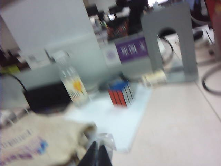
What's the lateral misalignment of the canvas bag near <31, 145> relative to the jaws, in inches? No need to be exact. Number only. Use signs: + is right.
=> -9
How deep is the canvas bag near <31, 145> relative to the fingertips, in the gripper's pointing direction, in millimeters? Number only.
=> 224
